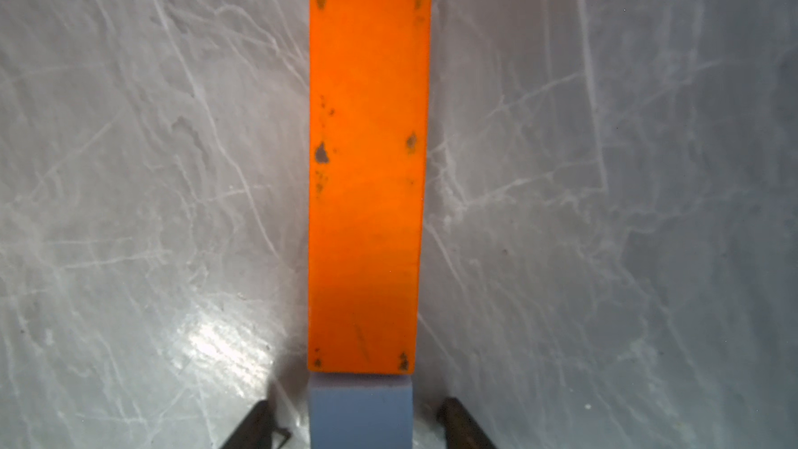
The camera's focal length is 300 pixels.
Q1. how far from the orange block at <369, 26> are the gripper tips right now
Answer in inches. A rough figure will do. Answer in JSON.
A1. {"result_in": 4}

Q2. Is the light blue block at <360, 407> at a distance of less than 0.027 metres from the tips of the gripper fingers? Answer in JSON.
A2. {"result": true}

